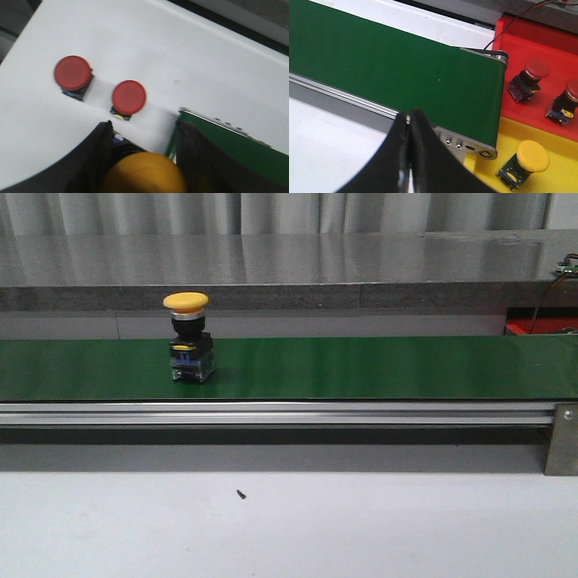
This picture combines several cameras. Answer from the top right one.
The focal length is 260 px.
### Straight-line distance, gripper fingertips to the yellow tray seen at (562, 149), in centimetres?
about 36.5 centimetres

